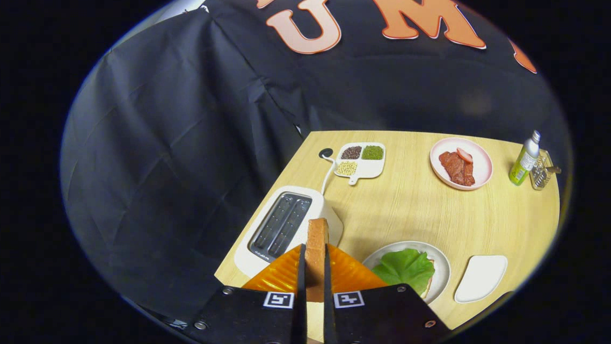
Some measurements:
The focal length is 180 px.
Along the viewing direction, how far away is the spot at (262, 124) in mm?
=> Approximately 908 millimetres
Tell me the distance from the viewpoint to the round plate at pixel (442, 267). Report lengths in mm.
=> Approximately 214 millimetres
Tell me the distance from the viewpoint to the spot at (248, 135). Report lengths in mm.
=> Approximately 906 millimetres
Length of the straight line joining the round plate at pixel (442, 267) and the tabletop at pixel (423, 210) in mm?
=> Approximately 171 millimetres
